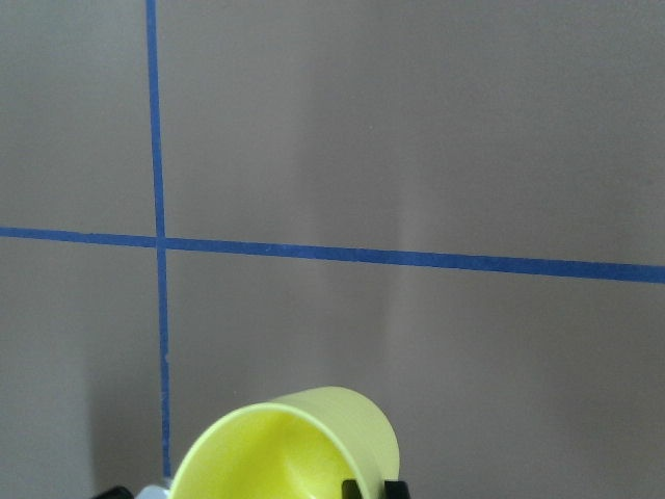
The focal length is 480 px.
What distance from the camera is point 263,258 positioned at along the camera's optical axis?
38.0 cm

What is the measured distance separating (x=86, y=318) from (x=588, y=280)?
43.5 centimetres

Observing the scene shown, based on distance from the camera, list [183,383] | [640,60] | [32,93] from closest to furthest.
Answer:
[640,60]
[183,383]
[32,93]

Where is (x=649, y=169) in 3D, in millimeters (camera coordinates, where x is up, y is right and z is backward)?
(44, 180, -272)

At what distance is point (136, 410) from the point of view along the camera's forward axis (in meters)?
0.452

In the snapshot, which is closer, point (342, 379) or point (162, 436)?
point (342, 379)

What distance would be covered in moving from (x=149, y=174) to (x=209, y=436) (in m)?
0.292

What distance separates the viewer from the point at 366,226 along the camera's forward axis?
34.3 cm

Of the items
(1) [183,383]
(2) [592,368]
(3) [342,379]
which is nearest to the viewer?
(2) [592,368]

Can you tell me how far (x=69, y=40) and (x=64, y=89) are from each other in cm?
4.5

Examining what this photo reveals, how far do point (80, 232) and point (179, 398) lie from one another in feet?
0.605

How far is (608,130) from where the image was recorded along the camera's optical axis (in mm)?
278

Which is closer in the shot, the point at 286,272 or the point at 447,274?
the point at 447,274

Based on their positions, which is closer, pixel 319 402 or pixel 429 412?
pixel 319 402

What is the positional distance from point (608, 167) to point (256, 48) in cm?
25.7

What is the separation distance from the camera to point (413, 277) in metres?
0.333

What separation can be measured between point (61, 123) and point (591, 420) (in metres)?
0.500

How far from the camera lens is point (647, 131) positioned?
27.0 cm

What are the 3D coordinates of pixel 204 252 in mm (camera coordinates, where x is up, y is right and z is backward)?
(-4, -108, -402)

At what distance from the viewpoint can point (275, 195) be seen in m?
0.369

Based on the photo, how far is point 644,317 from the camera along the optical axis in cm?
28.0

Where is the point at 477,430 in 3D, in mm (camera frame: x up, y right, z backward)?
(-125, 98, -326)

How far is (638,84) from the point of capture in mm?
270
